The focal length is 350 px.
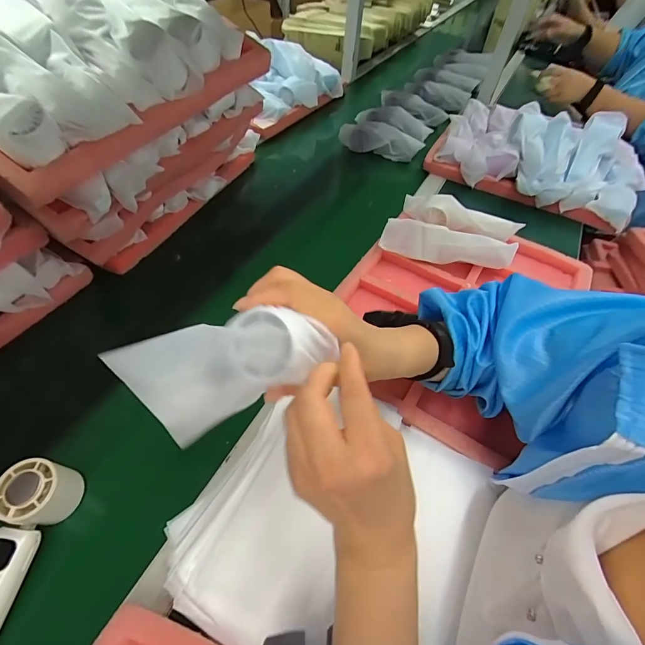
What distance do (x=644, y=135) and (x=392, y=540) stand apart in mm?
1215

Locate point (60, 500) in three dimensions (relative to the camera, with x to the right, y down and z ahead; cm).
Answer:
(-27.0, 18.4, 36.6)

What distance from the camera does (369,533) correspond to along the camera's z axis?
220 mm

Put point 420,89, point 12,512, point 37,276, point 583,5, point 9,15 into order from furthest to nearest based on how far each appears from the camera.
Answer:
point 583,5
point 420,89
point 37,276
point 9,15
point 12,512

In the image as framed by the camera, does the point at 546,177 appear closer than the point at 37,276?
No

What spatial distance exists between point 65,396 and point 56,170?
0.404 m

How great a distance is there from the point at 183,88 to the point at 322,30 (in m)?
0.935

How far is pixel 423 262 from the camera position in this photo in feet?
1.891

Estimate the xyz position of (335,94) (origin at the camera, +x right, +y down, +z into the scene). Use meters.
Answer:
(0.039, -0.667, 1.036)

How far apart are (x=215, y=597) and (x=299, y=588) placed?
6.8cm

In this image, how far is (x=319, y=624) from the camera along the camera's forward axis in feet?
0.921

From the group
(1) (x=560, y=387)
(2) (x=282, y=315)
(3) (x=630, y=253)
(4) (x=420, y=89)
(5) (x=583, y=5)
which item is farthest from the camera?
(5) (x=583, y=5)

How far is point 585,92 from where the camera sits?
1.012 m

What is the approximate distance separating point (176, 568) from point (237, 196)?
29.08 inches

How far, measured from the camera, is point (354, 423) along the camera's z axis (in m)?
0.208

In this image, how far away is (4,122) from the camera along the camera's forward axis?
0.371 meters

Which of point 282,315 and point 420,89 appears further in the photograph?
point 420,89

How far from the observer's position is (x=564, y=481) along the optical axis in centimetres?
25.0

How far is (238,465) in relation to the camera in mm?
378

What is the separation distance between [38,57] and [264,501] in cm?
56.7

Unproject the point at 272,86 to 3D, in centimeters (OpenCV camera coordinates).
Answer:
(-12.7, -60.2, 90.6)

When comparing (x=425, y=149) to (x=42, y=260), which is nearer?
(x=42, y=260)

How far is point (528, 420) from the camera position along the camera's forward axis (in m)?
0.326
